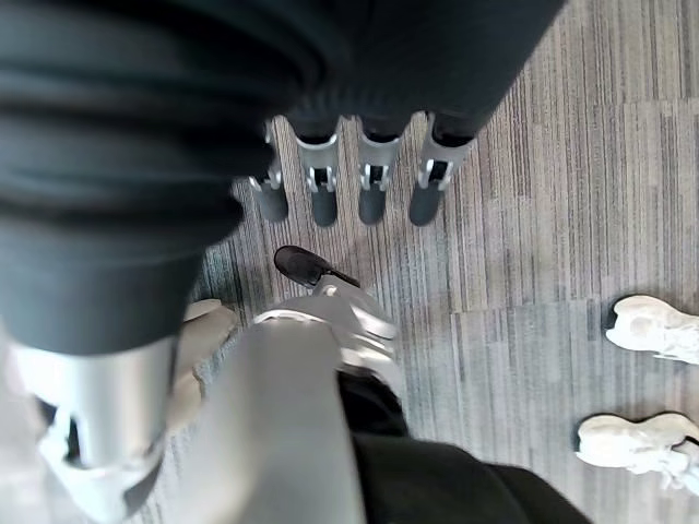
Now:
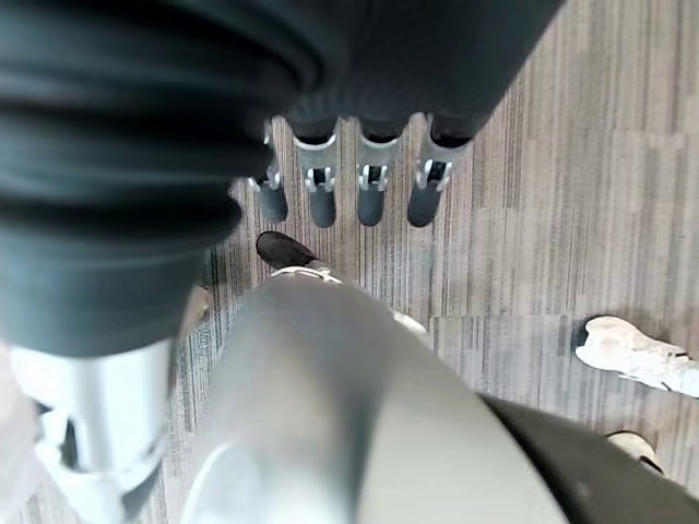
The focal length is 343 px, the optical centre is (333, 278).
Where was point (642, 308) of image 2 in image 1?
[674, 283]
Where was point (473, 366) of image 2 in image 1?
[500, 358]
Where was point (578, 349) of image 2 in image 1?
[608, 332]
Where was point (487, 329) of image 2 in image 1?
[511, 320]
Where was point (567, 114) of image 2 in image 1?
[572, 94]
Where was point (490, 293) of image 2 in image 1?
[510, 283]
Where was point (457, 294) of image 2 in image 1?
[476, 288]
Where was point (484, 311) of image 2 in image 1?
[506, 303]
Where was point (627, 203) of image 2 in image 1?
[646, 177]
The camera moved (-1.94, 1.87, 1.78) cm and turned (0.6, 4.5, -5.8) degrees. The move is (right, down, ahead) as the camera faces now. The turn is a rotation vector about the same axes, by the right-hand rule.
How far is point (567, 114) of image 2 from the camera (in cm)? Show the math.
Same point in image 1: (572, 94)
Lens distortion: small
Corrected for the turn = (572, 94) rotated by (-0.6, -4.5, 5.8) degrees = (549, 130)
Disparity in x = 549 - 567 = -18 px
Pixels from centre = 549 - 333 = 216 px
Depth = (focal length * move right - pixels from centre * move ahead) / disparity = (343 * (-1.94) - 216 * 1.78) / (-18) = (-665.42 - 384.48) / (-18) = -1049.9 / (-18) = 58.3 cm
